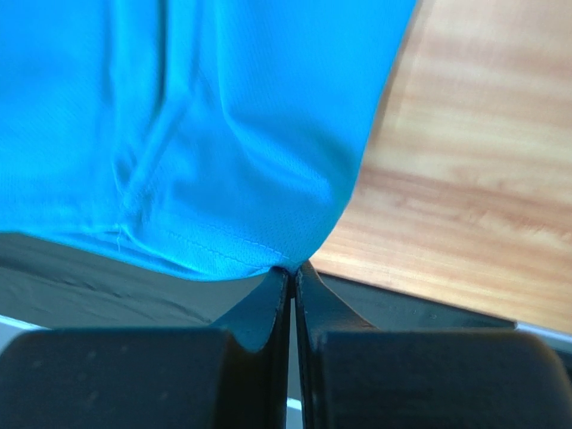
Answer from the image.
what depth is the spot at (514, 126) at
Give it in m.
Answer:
0.154m
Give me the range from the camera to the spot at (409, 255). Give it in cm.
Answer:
19.7cm
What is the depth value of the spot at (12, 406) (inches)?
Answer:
1.2in
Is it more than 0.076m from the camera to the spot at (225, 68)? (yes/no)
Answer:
Yes
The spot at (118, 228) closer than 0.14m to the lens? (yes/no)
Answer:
No
